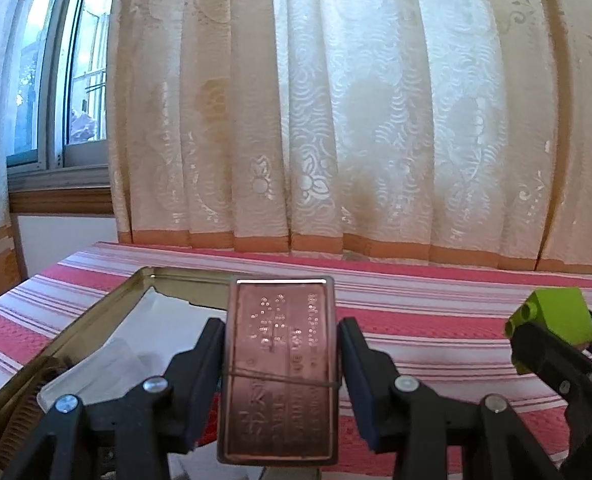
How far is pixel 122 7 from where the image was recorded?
385 mm

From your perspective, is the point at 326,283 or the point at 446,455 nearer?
the point at 446,455

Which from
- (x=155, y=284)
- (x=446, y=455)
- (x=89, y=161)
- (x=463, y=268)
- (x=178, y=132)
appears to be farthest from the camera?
(x=89, y=161)

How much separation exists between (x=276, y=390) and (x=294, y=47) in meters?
0.454

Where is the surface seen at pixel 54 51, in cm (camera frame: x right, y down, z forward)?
(-64.7, -52.4, 52.9)

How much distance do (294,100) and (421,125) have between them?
0.196m

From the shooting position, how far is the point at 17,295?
0.299 meters

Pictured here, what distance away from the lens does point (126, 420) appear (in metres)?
0.058

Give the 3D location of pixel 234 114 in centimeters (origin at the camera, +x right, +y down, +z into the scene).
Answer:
(-9.4, -19.7, 44.7)

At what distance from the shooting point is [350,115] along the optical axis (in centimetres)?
47.4

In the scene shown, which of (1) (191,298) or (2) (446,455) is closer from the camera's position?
(2) (446,455)

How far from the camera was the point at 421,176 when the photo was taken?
457 mm

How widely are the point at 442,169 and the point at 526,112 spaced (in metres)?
0.218

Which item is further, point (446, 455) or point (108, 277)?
point (108, 277)

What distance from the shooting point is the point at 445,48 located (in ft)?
1.311

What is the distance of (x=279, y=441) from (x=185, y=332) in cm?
22.1

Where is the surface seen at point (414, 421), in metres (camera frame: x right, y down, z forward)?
(0.030, 0.044, 0.063)

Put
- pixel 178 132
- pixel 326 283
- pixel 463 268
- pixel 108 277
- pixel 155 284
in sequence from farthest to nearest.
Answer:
pixel 463 268 > pixel 178 132 > pixel 108 277 > pixel 155 284 > pixel 326 283

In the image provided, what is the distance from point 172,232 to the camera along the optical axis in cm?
53.2

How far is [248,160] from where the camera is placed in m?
0.475

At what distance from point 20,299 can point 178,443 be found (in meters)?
0.415

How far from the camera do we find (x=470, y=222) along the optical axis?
486 millimetres

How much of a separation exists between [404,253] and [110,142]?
562mm
